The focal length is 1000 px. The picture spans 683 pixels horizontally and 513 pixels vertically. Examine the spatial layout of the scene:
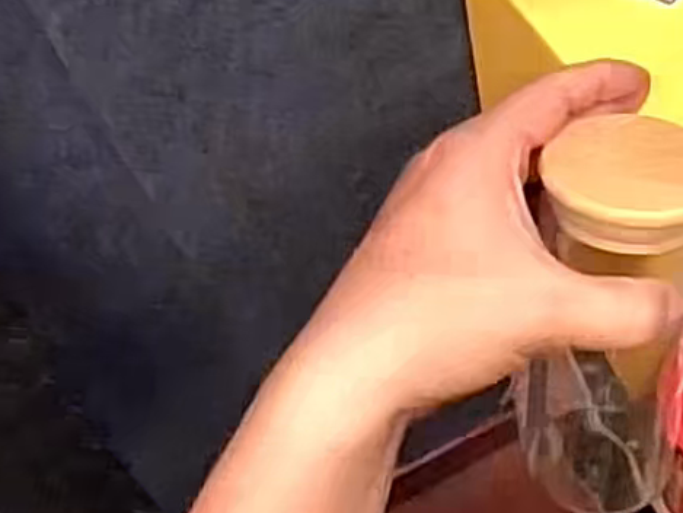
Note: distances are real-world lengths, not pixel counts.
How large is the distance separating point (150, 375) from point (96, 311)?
52 mm

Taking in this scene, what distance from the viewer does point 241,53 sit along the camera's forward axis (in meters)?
0.515

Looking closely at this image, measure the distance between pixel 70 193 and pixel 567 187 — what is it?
0.920 feet

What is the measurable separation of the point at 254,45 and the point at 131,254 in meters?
0.128

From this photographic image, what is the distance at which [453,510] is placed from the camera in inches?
31.91

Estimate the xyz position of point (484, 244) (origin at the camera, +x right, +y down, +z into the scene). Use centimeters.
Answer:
(4.5, -0.4, 31.8)

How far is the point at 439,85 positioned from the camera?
1.865 feet

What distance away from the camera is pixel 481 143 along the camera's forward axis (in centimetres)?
33.1

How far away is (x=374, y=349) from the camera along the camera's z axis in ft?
1.031

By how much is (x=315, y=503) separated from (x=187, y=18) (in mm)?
259

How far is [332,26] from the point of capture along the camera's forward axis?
0.523 m

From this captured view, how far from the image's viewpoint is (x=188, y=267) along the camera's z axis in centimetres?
58.4

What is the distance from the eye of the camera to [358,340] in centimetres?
31.6

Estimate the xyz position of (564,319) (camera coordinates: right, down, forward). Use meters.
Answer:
(0.071, 0.021, 0.316)

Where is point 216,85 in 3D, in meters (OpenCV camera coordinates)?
(-0.061, -0.087, 0.526)

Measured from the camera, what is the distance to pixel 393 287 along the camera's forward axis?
1.051 ft

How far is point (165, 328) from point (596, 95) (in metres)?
0.303
